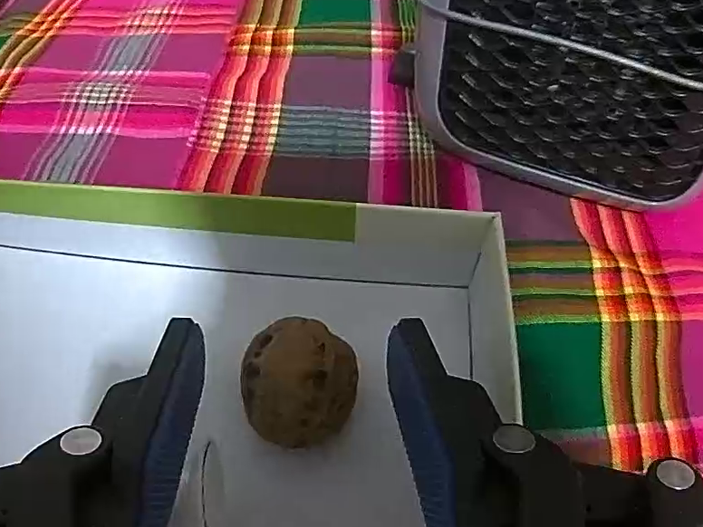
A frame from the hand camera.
**Jaw opening for the brown wrinkled walnut @ [296, 372]? Use a full sentence.**
The brown wrinkled walnut @ [296, 372] measures 27mm across.

**what is distance of the brown wrinkled walnut @ [296, 372] to the camera
Use a full sentence.**
From the look of it, the brown wrinkled walnut @ [296, 372] is 122mm from the camera.

